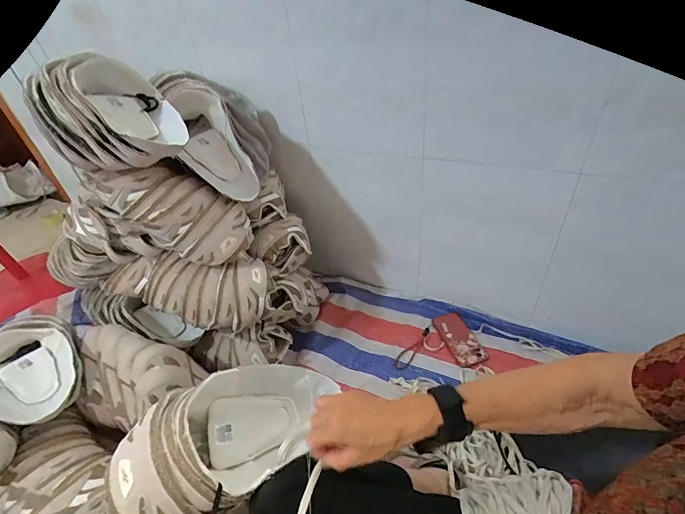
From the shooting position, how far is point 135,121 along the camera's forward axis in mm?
638

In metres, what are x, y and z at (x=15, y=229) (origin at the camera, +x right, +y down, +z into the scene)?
(-1.508, -0.128, 1.647)

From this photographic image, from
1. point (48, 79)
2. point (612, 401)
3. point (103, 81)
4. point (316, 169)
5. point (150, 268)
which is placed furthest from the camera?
point (316, 169)

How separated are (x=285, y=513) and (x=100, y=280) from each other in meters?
0.76

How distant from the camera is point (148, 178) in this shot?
2.310ft

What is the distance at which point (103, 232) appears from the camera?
31.78 inches

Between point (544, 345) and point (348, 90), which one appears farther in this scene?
point (544, 345)

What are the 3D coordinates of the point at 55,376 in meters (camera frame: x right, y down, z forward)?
(-0.600, 0.251, 0.744)

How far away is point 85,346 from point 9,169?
155.6cm

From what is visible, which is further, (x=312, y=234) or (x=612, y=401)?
(x=312, y=234)

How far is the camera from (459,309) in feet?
3.14

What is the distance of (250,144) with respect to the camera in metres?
0.76

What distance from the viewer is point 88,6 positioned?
0.94m

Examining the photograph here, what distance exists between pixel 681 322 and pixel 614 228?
1.109 feet

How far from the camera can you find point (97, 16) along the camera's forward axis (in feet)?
3.13

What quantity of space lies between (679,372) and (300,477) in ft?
1.22

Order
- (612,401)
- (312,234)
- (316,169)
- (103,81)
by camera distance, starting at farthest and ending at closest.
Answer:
(312,234) → (316,169) → (103,81) → (612,401)

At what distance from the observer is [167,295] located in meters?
0.77

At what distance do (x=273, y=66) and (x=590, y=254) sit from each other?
0.82m

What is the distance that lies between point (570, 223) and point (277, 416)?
65.8 centimetres

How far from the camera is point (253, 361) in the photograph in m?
0.81

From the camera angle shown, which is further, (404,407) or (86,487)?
(86,487)

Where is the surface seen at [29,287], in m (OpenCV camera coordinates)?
(-1.086, 0.106, 1.236)
